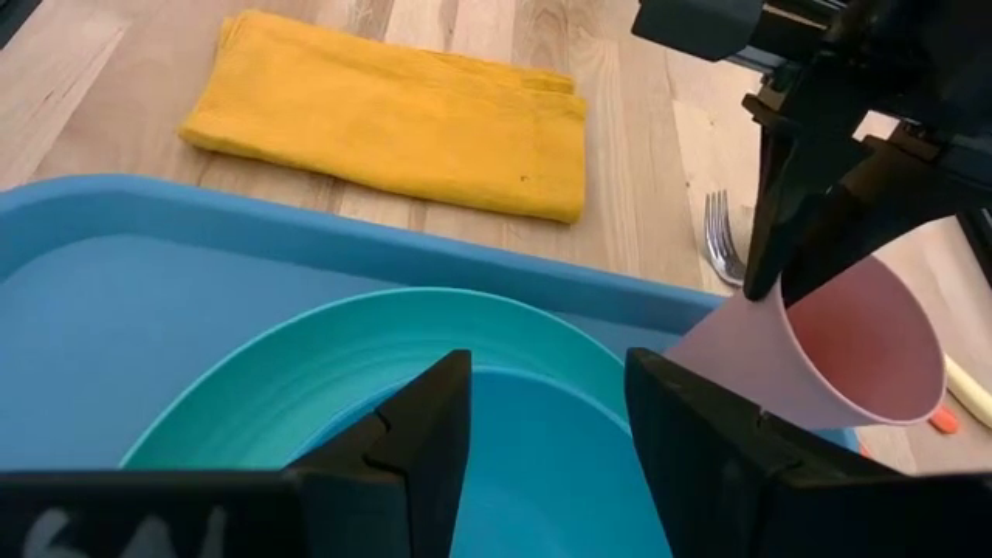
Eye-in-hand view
State the lateral offset of the metal fork seen at 721,237 with respect to the gripper tips. (Unit: millimeters) Leave out the unit. Use signs: + is right. 146
Along the gripper's pointing direction, would the metal fork seen at 721,237 lie beyond a 180 mm advance? Yes.
